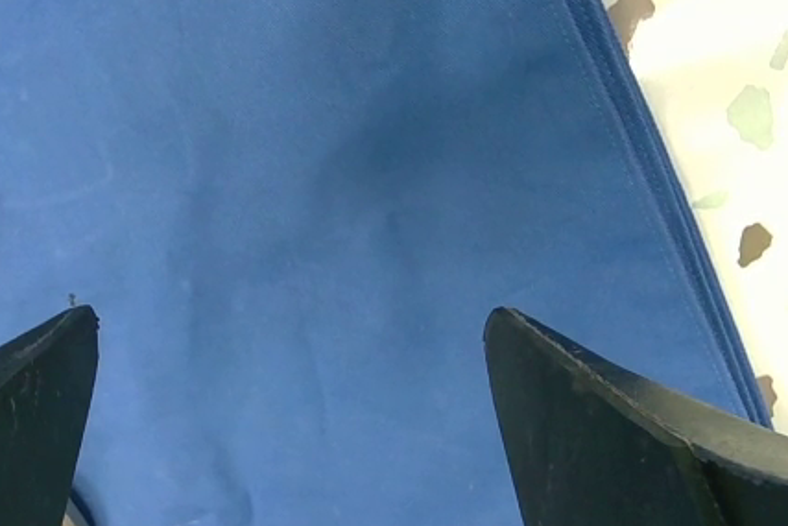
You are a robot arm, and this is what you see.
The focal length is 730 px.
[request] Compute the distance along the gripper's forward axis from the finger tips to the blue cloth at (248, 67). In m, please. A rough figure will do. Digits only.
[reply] 0.08
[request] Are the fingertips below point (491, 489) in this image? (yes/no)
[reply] no
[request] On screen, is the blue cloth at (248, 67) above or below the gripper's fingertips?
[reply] above
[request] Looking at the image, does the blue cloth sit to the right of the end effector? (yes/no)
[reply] no
